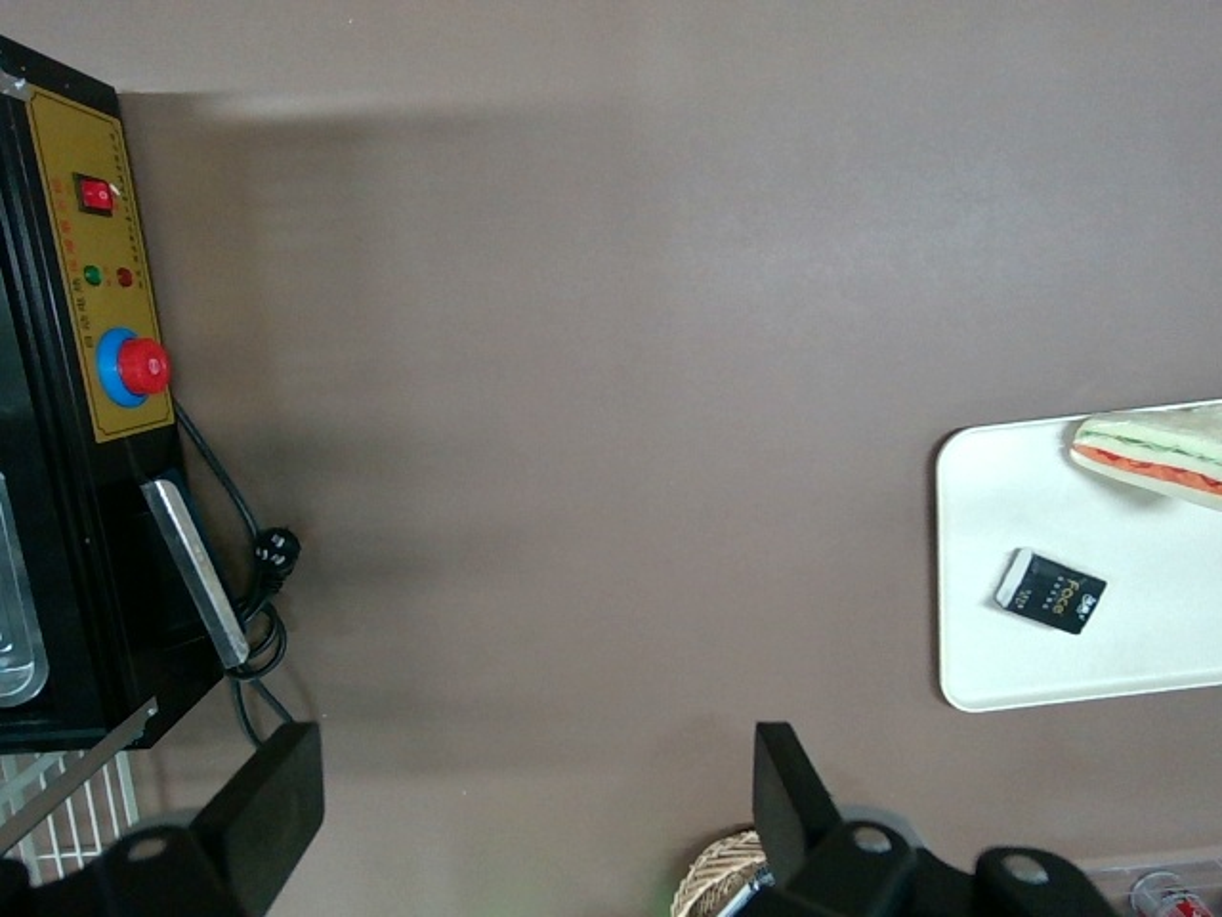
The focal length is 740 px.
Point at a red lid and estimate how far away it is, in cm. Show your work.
Pixel: (142, 358)
Opposite edges: (144, 339), (144, 394)
Span in pixels = 394 - 339 = 55 px
True span: about 3.8 cm
Depth = focal length * true span / span in pixels = 740 * 3.8 / 55 = 51.1 cm
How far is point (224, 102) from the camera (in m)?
0.553
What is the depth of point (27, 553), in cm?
46.0
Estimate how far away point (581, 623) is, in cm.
64.0
